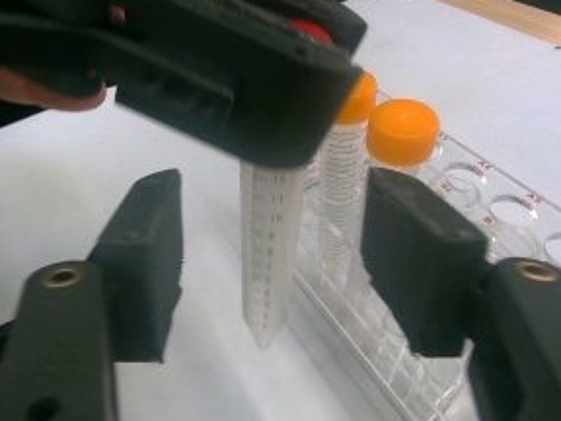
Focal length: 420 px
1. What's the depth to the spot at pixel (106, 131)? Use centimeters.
Roughly 32.9 centimeters.
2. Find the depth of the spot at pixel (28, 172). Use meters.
Roughly 0.298 meters.
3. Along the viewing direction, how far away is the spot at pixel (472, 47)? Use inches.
Roughly 15.6 inches.
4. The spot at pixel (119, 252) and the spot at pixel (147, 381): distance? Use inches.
Roughly 5.9 inches.
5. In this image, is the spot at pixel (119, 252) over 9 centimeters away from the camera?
No.
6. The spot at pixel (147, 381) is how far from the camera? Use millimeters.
Roughly 199 millimeters.
